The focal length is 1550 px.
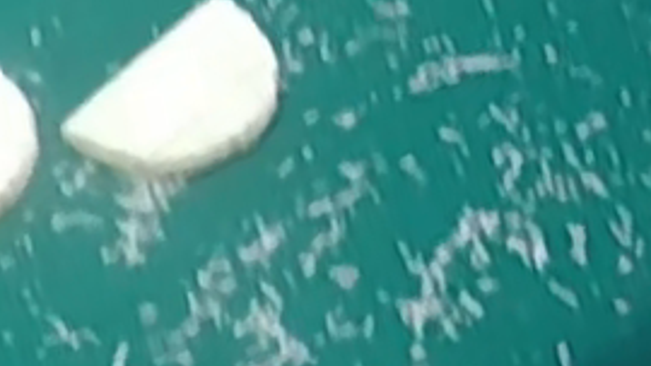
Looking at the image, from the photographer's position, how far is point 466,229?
444 mm

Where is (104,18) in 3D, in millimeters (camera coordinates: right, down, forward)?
(-69, -52, 483)

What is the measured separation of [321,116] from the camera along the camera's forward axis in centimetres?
46.6

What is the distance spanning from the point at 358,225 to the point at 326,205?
0.43 inches

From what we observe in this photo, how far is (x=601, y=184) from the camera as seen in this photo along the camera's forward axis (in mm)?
455

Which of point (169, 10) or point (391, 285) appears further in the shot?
point (169, 10)

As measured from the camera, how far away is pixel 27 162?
17.70 inches

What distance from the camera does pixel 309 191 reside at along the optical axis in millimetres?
451

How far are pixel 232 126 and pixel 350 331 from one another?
0.074m

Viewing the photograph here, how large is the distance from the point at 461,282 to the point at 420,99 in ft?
0.216

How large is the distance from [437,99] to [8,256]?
13.6 cm

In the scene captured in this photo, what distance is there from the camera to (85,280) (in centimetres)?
43.1

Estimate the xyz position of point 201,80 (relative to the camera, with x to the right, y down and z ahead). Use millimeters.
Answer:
(-37, -31, 465)

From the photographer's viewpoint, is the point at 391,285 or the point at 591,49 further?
the point at 591,49

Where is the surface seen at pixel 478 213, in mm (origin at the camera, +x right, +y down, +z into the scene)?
(44, 9, 448)

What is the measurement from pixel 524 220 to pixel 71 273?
12.9cm

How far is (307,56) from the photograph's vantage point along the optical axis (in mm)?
478

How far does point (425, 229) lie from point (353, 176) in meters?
0.027

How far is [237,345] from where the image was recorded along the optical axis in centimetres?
42.0

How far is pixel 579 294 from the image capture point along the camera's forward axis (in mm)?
434
